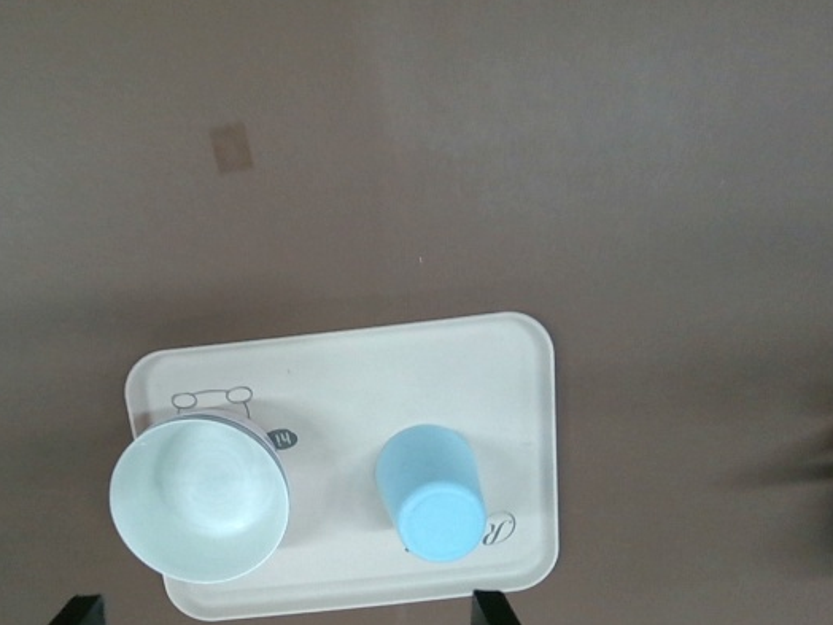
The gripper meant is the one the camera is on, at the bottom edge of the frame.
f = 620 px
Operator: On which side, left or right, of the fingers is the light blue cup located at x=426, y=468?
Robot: right
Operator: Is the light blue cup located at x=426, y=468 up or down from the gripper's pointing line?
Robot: down
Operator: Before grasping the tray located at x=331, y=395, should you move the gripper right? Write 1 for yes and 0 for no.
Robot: 1
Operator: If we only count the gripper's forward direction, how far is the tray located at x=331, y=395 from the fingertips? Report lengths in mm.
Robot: about 288 mm
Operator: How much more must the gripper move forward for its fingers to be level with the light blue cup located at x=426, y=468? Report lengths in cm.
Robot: about 23.2 cm
